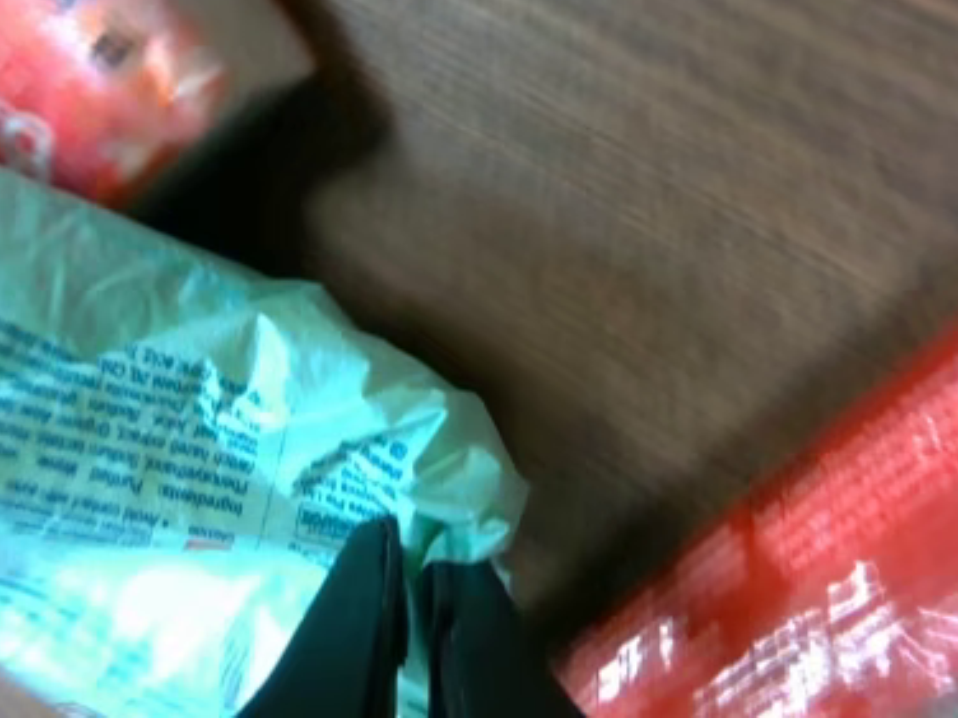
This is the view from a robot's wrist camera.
What planar move lines the claw up with the bag @ [52, 436], no forward motion?
Left by 0.039 m and up by 0.017 m.
